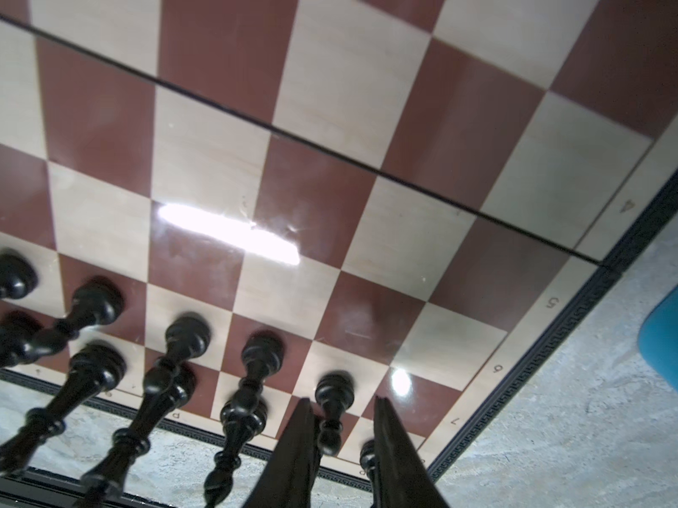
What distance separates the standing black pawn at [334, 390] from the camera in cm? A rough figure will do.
11 cm
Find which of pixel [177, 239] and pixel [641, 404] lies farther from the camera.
pixel [641, 404]
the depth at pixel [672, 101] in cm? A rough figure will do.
7 cm
